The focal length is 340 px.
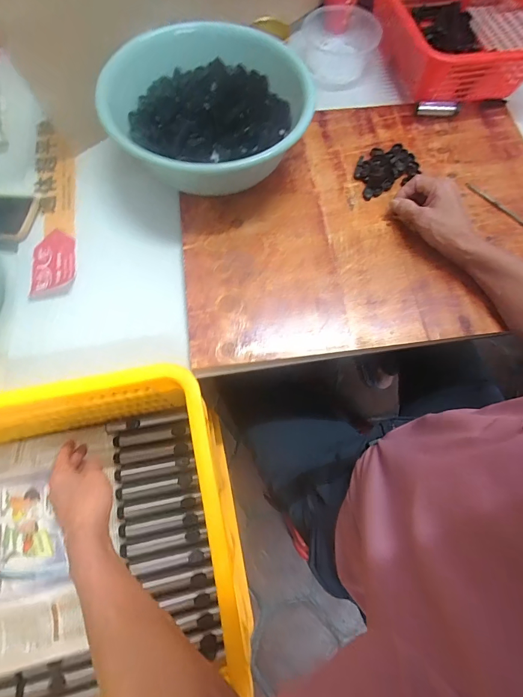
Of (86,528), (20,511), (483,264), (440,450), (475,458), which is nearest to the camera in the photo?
(475,458)

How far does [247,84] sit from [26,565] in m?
0.821

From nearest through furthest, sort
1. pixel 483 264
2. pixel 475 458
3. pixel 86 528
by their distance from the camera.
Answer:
pixel 475 458 → pixel 86 528 → pixel 483 264

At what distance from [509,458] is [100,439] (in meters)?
0.567

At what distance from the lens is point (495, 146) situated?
59.4 centimetres

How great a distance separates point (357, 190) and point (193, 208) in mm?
265

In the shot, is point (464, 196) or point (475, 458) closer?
point (475, 458)

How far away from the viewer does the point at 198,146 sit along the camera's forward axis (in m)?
0.551

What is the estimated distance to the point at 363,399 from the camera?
1.093 m

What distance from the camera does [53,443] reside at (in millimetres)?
561

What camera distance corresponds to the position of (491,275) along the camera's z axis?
0.456 meters

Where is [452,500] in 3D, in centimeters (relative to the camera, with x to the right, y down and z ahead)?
(14.6, 11.6, 25.7)

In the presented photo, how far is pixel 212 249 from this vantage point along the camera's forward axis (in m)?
0.503

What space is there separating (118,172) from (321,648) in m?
1.203

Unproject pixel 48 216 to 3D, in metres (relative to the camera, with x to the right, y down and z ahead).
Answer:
(-0.333, -0.208, 0.529)

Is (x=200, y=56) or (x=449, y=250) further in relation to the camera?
(x=200, y=56)

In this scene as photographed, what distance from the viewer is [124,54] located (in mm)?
466

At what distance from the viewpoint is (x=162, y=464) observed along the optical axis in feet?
1.775

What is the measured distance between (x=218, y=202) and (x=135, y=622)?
0.521 m

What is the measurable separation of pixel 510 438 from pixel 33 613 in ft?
2.148

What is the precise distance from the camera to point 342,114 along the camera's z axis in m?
0.609

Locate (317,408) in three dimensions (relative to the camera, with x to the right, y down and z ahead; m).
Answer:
(0.186, 0.200, 1.115)

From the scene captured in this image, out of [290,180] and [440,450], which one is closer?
[440,450]
